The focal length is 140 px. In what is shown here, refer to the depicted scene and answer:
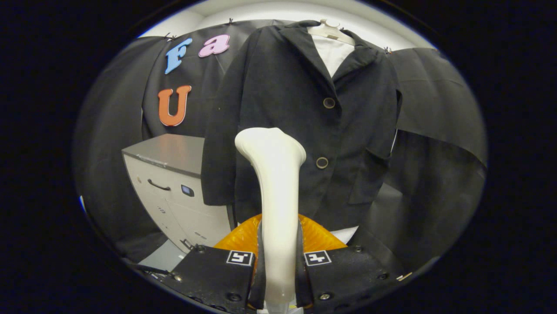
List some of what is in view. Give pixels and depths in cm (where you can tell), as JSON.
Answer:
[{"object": "white shirt", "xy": [333, 54]}, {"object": "grey cabinet", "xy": [174, 192], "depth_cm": 32.5}, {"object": "hanger", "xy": [329, 29]}, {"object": "garment steamer", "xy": [275, 196], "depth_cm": 10.9}, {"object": "jacket", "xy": [304, 122], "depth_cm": 24.2}]

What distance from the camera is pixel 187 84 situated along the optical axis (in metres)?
0.604

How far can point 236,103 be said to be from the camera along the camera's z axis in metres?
0.243

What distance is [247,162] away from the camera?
252 millimetres

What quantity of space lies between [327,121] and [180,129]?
891mm

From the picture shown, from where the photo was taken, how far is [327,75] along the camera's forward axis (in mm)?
203

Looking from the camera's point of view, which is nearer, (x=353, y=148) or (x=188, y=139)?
(x=353, y=148)

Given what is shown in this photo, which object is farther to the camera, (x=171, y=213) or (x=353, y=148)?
(x=171, y=213)

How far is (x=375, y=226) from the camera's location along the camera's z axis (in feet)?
2.304

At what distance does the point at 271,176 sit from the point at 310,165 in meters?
0.155

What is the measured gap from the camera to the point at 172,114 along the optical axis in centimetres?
66.7

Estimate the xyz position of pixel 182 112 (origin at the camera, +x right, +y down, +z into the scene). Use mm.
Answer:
(-637, -339, 671)

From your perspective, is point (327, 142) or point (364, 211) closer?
point (327, 142)

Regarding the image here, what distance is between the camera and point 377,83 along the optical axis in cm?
21.9

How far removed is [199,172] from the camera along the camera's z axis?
0.302 metres

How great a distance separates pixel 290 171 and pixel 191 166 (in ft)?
1.052

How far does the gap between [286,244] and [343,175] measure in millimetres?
220

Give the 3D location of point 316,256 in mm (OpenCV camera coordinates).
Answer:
(20, 65, 60)
